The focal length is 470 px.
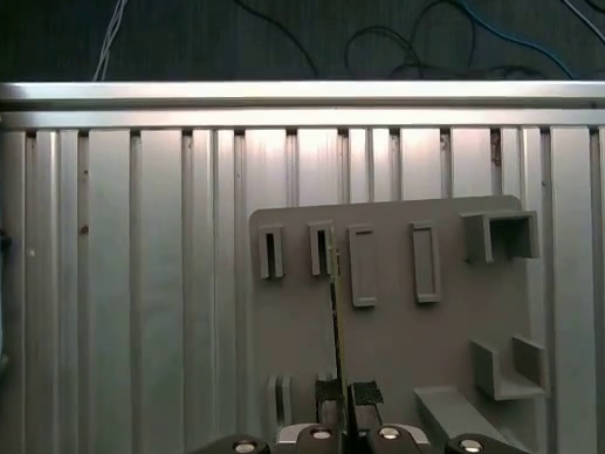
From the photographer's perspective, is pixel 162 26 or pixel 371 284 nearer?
pixel 371 284

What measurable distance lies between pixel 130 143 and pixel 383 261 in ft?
0.70

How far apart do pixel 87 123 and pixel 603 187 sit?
40.4 cm

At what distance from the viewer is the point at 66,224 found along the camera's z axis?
35.5 centimetres

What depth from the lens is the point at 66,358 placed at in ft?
1.15

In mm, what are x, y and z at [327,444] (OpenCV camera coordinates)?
(6, 50, 105)

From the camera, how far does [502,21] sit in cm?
120.5

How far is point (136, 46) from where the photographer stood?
3.933ft

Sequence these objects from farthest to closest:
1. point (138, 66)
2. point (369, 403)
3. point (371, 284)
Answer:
point (138, 66) > point (371, 284) > point (369, 403)

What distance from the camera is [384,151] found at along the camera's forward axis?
1.167ft

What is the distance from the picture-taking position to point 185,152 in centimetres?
36.1

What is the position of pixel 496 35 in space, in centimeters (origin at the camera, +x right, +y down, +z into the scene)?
(51.6, -50.8, 120.5)

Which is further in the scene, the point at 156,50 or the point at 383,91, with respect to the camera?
the point at 156,50

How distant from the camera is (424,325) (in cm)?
34.4

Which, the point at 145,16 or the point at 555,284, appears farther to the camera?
the point at 145,16

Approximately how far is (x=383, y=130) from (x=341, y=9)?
98.0 cm

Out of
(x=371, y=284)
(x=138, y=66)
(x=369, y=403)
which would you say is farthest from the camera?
(x=138, y=66)

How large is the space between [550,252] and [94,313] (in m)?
0.35

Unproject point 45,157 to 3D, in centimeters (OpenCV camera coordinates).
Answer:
(-19.6, -5.3, 35.7)

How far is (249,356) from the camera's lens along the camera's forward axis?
0.35m

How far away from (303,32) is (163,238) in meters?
1.00

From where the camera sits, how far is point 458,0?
1203 mm
